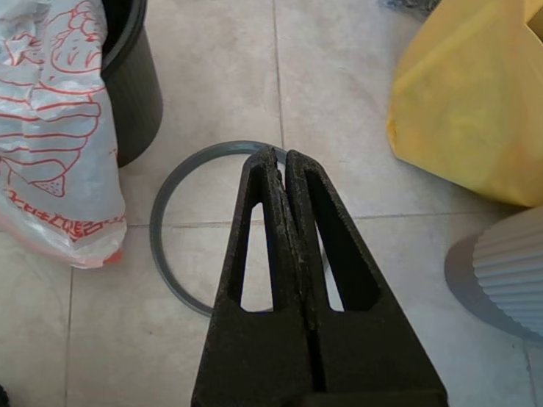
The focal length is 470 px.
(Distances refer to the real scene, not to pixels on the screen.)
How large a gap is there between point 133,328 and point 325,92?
0.443m

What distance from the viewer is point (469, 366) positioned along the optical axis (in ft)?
2.130

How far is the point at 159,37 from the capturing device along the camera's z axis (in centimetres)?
72.9

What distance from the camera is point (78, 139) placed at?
438mm

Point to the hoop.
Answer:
[156, 240]

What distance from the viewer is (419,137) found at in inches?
25.28

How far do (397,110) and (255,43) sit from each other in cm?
24.5

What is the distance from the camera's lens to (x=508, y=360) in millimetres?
655

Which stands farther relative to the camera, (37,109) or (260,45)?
(260,45)

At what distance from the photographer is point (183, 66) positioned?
0.719 m

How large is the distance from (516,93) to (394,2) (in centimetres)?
35.1

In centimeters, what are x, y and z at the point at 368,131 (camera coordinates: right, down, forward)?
(14.5, -10.9, 71.3)

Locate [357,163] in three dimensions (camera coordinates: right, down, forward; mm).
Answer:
(126, -60, 702)

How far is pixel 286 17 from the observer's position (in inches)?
29.24

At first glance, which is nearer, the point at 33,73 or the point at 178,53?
the point at 33,73

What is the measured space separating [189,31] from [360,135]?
1.033 ft

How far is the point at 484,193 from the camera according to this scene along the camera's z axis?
61.2 centimetres

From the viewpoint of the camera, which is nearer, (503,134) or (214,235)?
(503,134)
